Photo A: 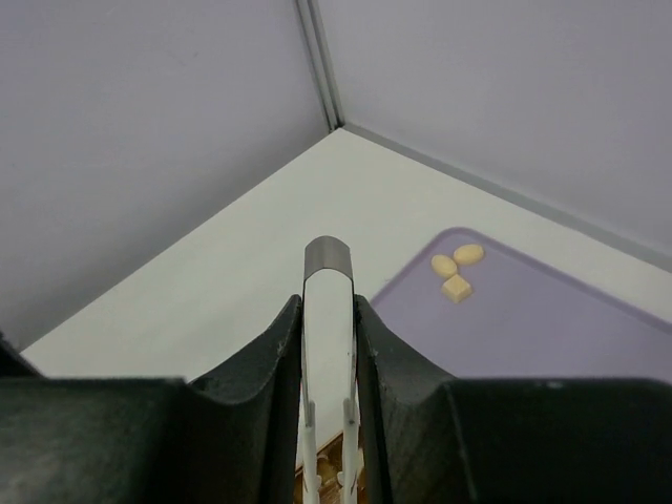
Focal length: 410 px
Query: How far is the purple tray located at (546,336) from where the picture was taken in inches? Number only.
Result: 16.9
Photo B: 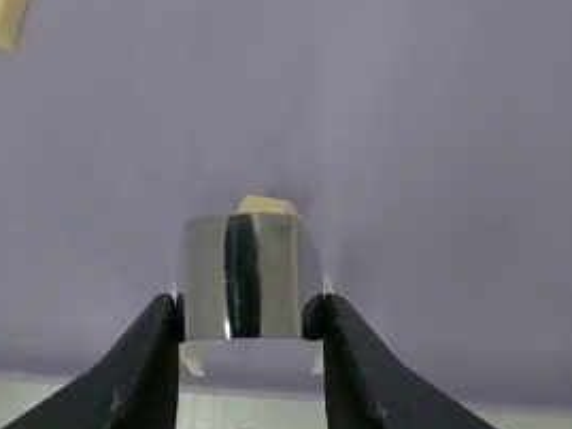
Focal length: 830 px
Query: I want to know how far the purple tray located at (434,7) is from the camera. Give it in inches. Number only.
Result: 11.5
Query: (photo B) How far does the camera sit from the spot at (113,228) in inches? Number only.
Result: 11.5
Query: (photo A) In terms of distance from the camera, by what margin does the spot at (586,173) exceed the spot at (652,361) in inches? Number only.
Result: 3.9
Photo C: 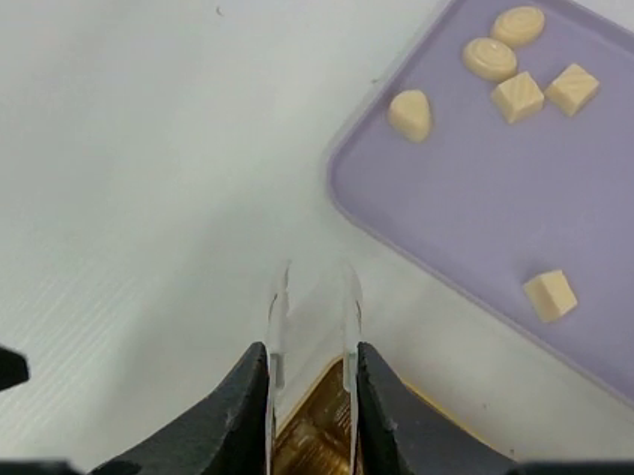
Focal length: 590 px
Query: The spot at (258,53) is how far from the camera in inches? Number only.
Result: 17.1
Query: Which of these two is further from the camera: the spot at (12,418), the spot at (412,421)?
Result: spot at (12,418)
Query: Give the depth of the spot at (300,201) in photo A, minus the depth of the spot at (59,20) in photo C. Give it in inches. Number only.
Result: 8.6
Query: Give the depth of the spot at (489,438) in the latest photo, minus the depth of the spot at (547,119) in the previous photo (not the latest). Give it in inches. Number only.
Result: 2.2
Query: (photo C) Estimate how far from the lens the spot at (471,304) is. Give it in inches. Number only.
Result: 14.4
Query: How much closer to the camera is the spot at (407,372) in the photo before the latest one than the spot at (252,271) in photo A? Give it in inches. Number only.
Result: 18.9
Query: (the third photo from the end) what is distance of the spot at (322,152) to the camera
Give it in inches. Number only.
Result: 29.5
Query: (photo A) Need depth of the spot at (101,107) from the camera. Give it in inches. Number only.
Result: 22.2
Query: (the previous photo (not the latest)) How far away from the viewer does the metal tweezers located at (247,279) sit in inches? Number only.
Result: 5.1
